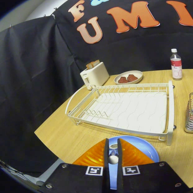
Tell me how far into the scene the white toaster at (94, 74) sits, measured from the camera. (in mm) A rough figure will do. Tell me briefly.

Looks like 640 millimetres.

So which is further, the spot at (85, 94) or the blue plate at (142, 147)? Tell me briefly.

The spot at (85, 94), it's more distant.

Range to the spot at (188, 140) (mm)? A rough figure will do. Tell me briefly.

The spot at (188, 140) sits about 153 millimetres away.

